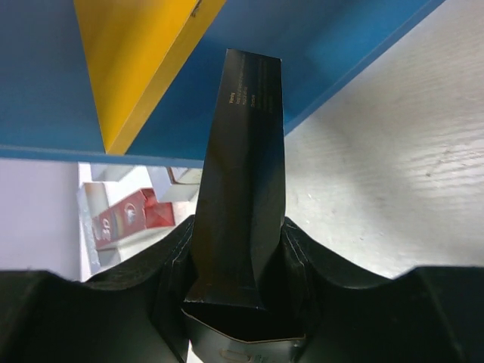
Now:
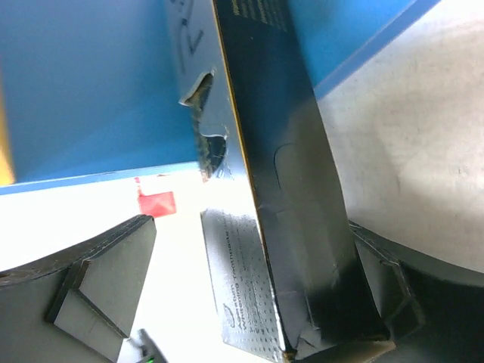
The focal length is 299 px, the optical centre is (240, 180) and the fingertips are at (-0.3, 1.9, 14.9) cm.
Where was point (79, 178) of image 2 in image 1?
[157, 158]
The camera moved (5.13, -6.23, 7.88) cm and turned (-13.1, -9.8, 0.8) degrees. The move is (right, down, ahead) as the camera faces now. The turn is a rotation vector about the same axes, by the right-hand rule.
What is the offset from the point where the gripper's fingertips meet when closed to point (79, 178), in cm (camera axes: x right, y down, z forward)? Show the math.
Match in image 1: (157, 158)
Lens distortion: small
With the camera's turn undone = (157, 158) rotated by (13.1, 9.8, -0.8) degrees = (207, 89)
Parallax in x = 207 - 79 = 128 px
Pixels from centre = 207 - 240 = -33 px
Depth = (focal length * move right - pixels from centre * move ahead) / parallax = (299 * 5.13 - (-33) * 7.88) / 128 = (1533.87 - (-260.04)) / 128 = 1793.91 / 128 = 14.0 cm
Right of the camera = (x - centre x) * depth / focal length = (79 - 240) * 14.0 / 299 = -7.5 cm
Down from the camera = (y - centre y) * depth / focal length = (178 - 180) * 14.0 / 299 = -0.1 cm
From the fingertips = (right, down, depth) - fingertips = (-7.5, -0.1, 14.0) - (-0.3, 1.9, 14.9) = (-7.2, -2.0, -0.9) cm
Between the fingers? no
